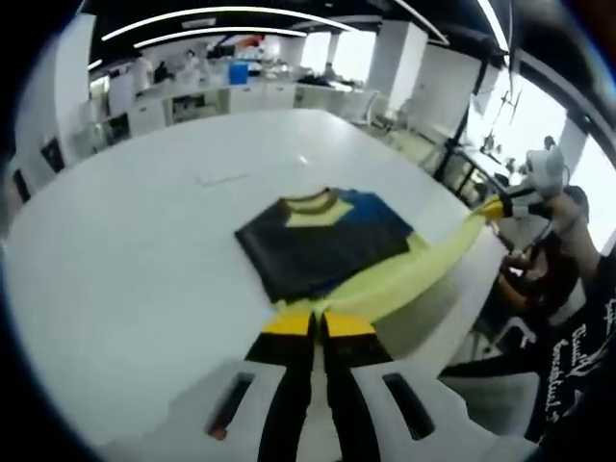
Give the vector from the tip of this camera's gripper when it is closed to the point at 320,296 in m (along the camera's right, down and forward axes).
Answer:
(0.010, 0.051, 0.165)

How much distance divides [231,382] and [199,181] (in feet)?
1.624

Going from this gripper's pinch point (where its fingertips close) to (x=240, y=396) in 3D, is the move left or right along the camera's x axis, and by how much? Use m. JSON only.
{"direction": "left", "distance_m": 0.022}

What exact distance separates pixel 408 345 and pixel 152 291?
0.405 m

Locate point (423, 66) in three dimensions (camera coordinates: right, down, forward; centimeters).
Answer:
(241.0, -360.9, 304.9)

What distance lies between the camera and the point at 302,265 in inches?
12.50

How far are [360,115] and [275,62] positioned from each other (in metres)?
3.787

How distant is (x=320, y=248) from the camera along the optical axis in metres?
0.348

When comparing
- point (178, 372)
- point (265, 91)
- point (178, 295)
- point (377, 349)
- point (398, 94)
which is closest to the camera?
point (377, 349)

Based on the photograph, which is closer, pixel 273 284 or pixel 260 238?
pixel 273 284

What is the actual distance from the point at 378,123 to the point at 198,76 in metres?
2.861

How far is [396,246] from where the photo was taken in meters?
0.383

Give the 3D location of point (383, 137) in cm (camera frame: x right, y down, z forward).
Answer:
(119.1, -158.8, 321.6)

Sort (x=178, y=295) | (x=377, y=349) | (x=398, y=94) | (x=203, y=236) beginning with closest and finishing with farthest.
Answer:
1. (x=377, y=349)
2. (x=178, y=295)
3. (x=203, y=236)
4. (x=398, y=94)

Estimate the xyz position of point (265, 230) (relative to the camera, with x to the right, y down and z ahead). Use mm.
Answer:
(-90, 5, 358)

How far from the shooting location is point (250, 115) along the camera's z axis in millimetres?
858

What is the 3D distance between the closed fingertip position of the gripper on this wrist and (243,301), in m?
0.182

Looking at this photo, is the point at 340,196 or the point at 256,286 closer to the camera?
the point at 256,286

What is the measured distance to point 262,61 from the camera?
3910 millimetres

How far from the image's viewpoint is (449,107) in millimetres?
3105

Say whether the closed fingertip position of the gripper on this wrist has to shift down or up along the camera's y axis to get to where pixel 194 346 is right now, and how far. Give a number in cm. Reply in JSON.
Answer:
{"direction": "down", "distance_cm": 10.7}

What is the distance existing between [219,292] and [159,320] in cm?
11.1

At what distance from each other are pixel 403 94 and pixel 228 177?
173.23 inches

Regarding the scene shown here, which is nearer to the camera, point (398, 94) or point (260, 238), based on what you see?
point (260, 238)

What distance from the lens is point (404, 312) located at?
289 millimetres

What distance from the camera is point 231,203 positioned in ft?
1.321

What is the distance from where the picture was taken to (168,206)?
14.36 inches
